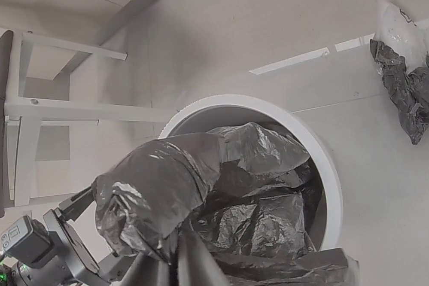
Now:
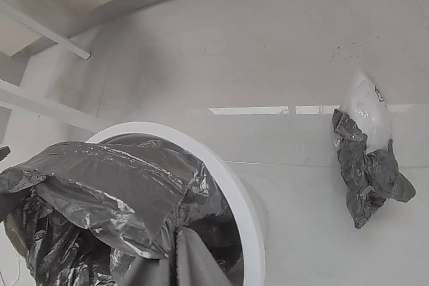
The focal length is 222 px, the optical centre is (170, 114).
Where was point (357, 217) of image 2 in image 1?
[412, 134]
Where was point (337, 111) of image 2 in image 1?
[372, 41]
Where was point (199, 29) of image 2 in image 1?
[221, 0]
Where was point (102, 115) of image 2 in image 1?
[157, 105]
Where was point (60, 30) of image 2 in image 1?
[91, 41]
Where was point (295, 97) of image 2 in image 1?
[331, 37]
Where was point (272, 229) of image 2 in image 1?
[340, 165]
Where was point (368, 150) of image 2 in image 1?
[408, 70]
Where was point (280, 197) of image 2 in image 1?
[340, 134]
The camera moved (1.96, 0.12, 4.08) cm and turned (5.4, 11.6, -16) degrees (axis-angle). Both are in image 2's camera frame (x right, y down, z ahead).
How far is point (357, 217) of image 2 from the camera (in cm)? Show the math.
In image 1: (412, 134)
Lens distortion: too large to triangulate
Depth ≈ 19.6 cm
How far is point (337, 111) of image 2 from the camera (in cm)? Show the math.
In image 1: (372, 41)
Lens distortion: too large to triangulate
Depth ≈ 29.2 cm
